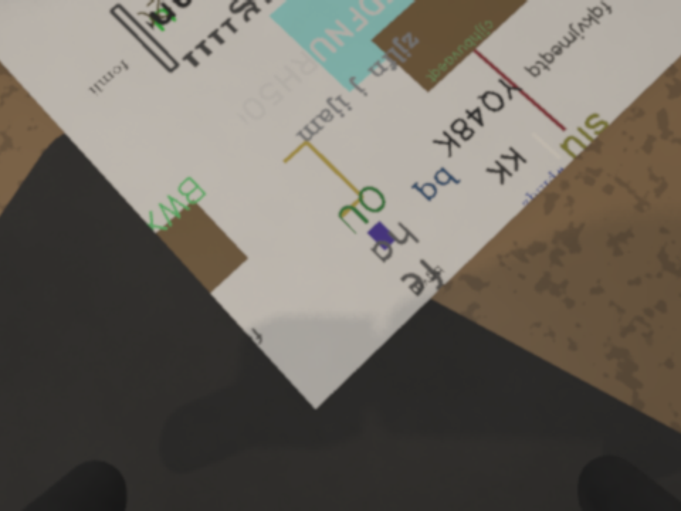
Question: sideways and vertical correction to aim the gripper at the spot at pixel (292, 426)?
Answer: 15 mm left, 8 mm up.

Question: What is the projected distance from the fingertips to the spot at pixel (292, 426) along the approach direction?
Answer: Approx. 21 mm.

Question: What's the straight-line gap from fingertip to the spot at pixel (674, 301)?
Answer: Approx. 92 mm.

